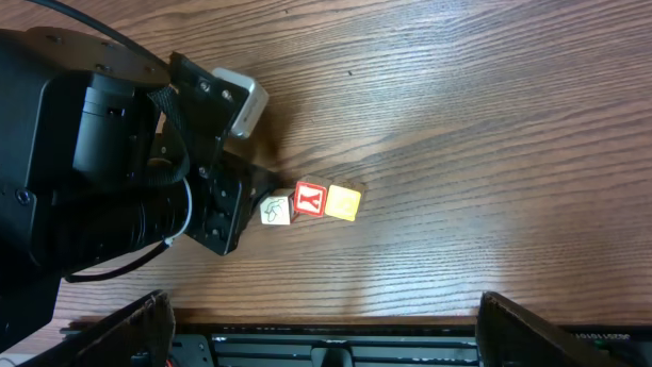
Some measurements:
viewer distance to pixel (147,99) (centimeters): 16.8
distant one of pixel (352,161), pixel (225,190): pixel (352,161)
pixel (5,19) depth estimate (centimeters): 40.5
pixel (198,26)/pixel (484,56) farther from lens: pixel (198,26)
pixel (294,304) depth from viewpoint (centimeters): 40.1
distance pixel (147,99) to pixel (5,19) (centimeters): 40.7
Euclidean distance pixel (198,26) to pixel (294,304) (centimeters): 32.0
